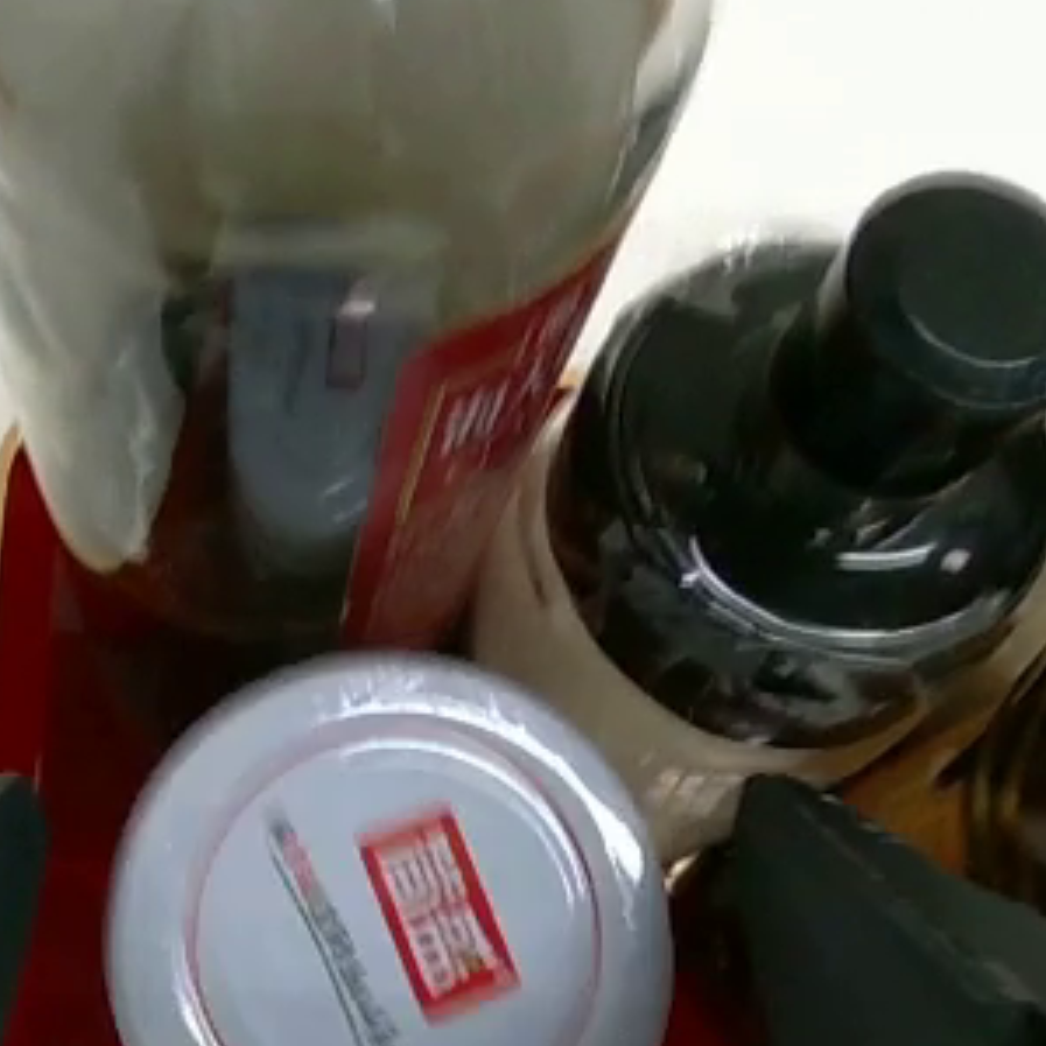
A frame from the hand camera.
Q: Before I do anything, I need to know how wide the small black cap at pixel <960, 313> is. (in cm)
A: 3.1 cm
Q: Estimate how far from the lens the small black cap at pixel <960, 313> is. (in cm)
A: 12.4 cm
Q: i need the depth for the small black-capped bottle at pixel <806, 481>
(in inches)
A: 5.6 in
